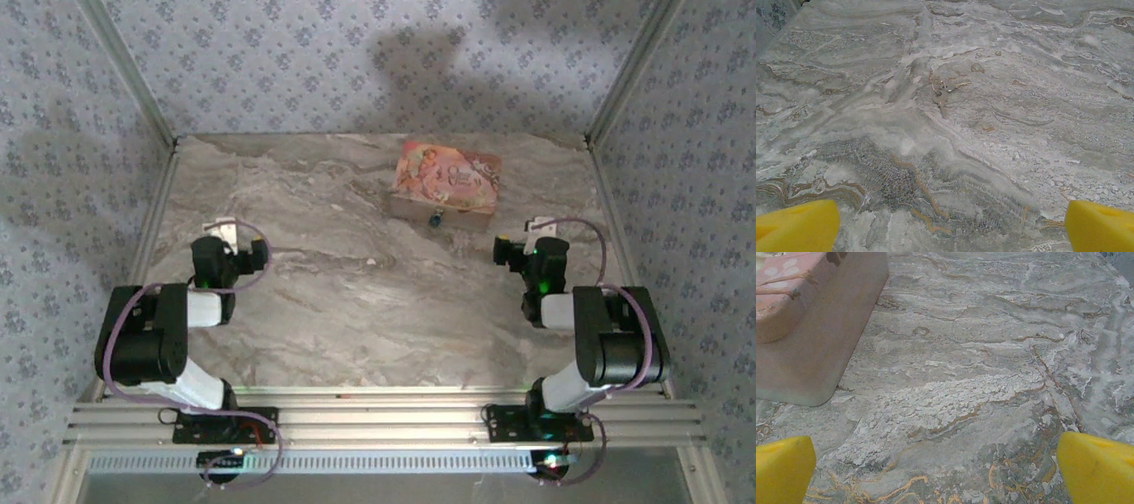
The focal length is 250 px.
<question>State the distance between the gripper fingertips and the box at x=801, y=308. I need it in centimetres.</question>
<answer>9.6</answer>
